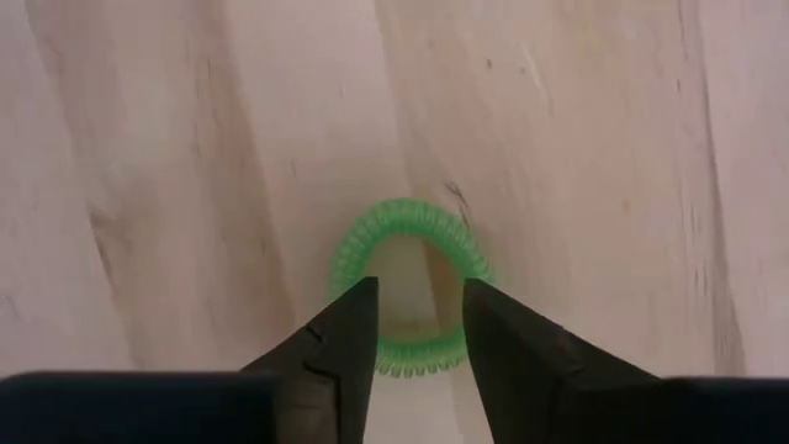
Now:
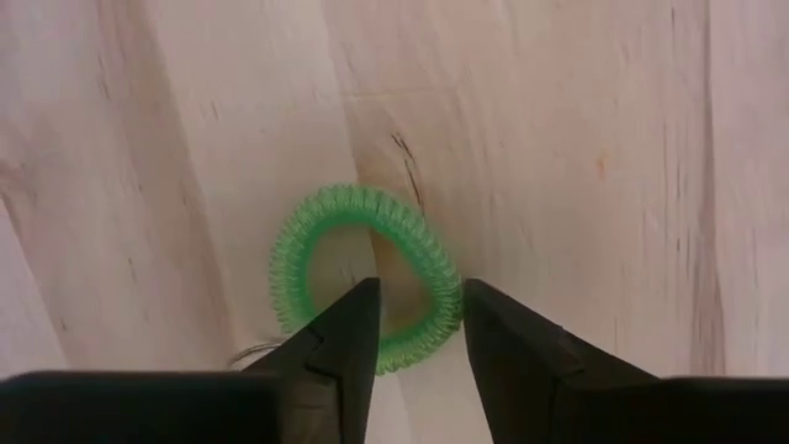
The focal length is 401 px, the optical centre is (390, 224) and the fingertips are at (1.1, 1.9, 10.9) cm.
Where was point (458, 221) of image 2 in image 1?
[504, 254]
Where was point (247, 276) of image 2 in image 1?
[314, 300]
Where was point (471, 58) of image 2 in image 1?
[514, 123]
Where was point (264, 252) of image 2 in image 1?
[327, 271]
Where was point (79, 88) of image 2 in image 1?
[175, 150]
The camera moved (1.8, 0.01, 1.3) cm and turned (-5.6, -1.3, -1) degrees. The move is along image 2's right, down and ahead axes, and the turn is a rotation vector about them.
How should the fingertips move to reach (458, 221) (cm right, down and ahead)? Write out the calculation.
In image 1: (504, 254)
Lens distortion: small
Without the rotation = (504, 254) rotated by (5.6, 1.3, 1) degrees = (513, 217)
Shift in x = 513 - 458 = 55 px
Pixels from centre = 513 - 390 = 123 px
Depth = (focal length × move right - pixels from centre × move ahead) / shift = (401 × 1.8 - 123 × 1.3) / 55 = (721.8 - 159.9) / 55 = 561.9 / 55 = 10.2 cm
Right of the camera = (x - centre x) × depth / focal length = (458 - 390) × 10.2 / 401 = 1.7 cm
Down from the camera = (y - centre y) × depth / focal length = (221 - 224) × 10.2 / 401 = -0.1 cm
Offset = (right, down, depth) - fingertips = (1.7, -0.1, 10.2) - (1.1, 1.9, 10.9) = (0.6, -2.0, -0.7) cm
Between the fingers? no
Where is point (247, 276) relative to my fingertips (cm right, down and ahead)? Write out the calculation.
In image 1: (314, 300)
Lens distortion: small
Without the rotation = (314, 300) rotated by (5.6, 1.3, 1) degrees = (323, 259)
Shift in x = 323 - 247 = 76 px
Pixels from centre = 323 - 390 = -67 px
Depth = (focal length × move right - pixels from centre × move ahead) / shift = (401 × 1.8 - (-67) × 1.3) / 76 = (721.8 - (-87.1)) / 76 = 808.9 / 76 = 10.6 cm
Right of the camera = (x - centre x) × depth / focal length = (247 - 390) × 10.6 / 401 = -3.8 cm
Down from the camera = (y - centre y) × depth / focal length = (276 - 224) × 10.6 / 401 = 1.4 cm
Offset = (right, down, depth) - fingertips = (-3.8, 1.4, 10.6) - (1.1, 1.9, 10.9) = (-4.9, -0.5, -0.3) cm
Between the fingers? maybe
